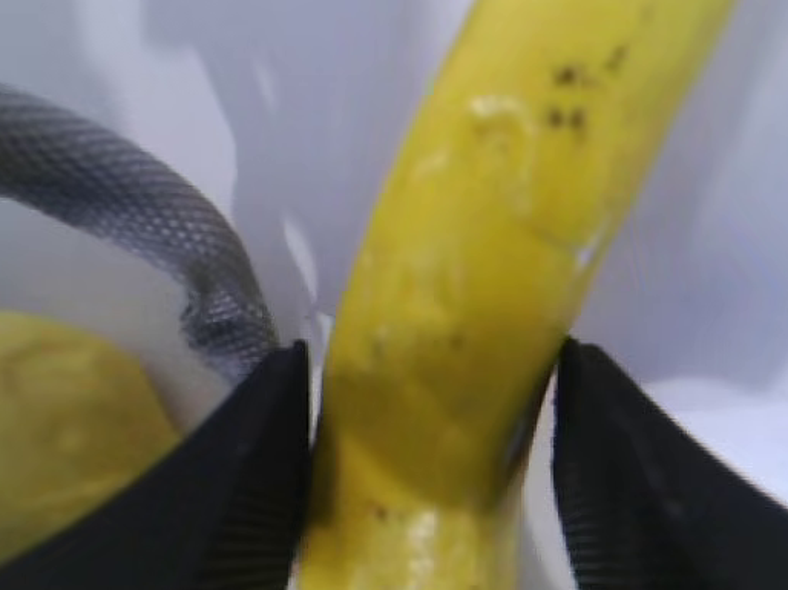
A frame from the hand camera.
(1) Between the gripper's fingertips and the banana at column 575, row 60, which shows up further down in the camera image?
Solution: The gripper's fingertips are further down in the camera image.
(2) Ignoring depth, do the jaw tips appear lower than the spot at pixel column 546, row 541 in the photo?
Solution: No.
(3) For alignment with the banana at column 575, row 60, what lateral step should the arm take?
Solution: For the banana at column 575, row 60: 1.8 cm right.
